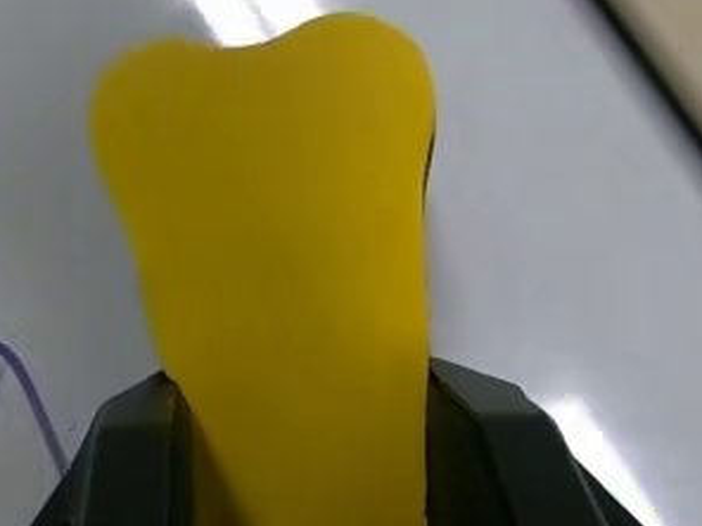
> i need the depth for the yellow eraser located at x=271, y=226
The depth is 9.0 cm.
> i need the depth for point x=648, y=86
The depth is 14.1 cm.
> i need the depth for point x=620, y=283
The depth is 13.8 cm.
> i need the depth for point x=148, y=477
The depth is 7.4 cm.
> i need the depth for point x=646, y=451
The depth is 13.7 cm.
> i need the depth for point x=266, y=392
The depth is 8.9 cm.
